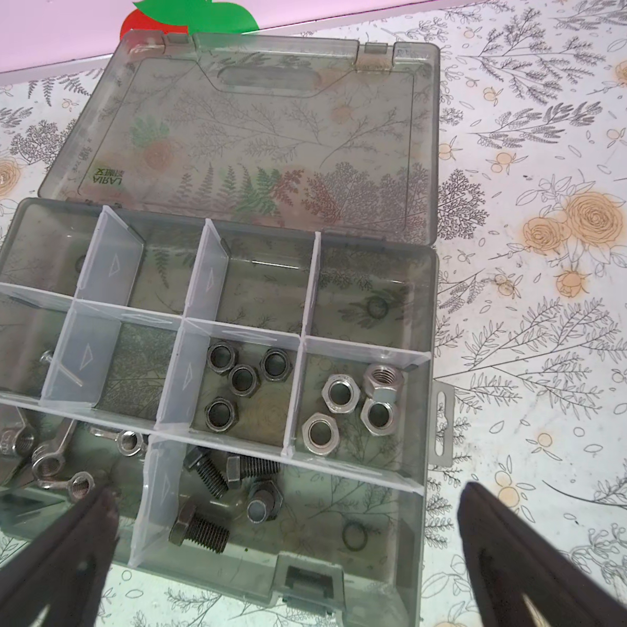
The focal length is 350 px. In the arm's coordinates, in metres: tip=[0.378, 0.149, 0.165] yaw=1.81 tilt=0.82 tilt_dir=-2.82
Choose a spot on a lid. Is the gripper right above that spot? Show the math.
Lid: at (274, 131)
Where the gripper would land: (309, 472)
Gap right in the image ≈ -0.027 m
Gap up in the image ≈ 0.263 m
Image right, in the arm's axes = (cos(yaw), sin(yaw)) = (cos(1.81), sin(1.81)) = (-0.237, 0.972)
Image up, in the arm's axes = (-sin(yaw), cos(yaw)) = (-0.972, -0.237)
Move = gap right × image right + gap up × image up = -0.027 × (-0.237, 0.972) + 0.263 × (-0.972, -0.237) = (-0.249, -0.089) m
New position = tip + move = (0.378, 0.149) + (-0.249, -0.089) = (0.129, 0.060) m
Distance to move = √((-0.249)² + (-0.089)²) = 0.264 m
Lined up (within 0.02 m)? 0.264 ≥ 0.02, so no
